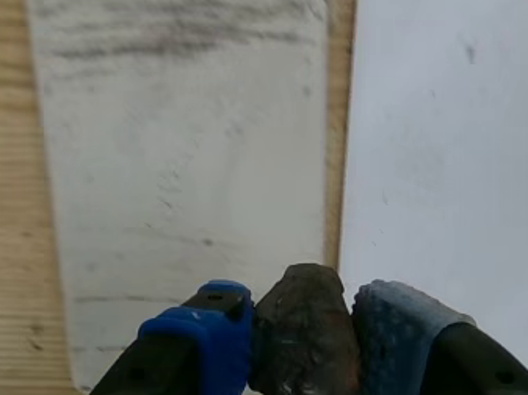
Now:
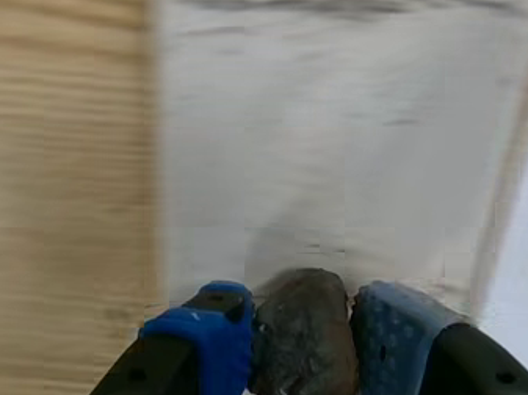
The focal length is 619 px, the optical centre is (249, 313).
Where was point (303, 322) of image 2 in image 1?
moved
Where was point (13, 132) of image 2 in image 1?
out of view
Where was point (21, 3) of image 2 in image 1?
out of view
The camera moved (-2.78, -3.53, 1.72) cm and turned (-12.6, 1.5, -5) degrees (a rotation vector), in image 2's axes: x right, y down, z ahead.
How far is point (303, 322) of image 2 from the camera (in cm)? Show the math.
Same point in image 1: it moved, so can't triangulate
Depth by eye ~ 12.8 cm
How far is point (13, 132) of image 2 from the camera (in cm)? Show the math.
Same point in image 1: out of view, so can't triangulate
Depth by eye ~ 11.3 cm
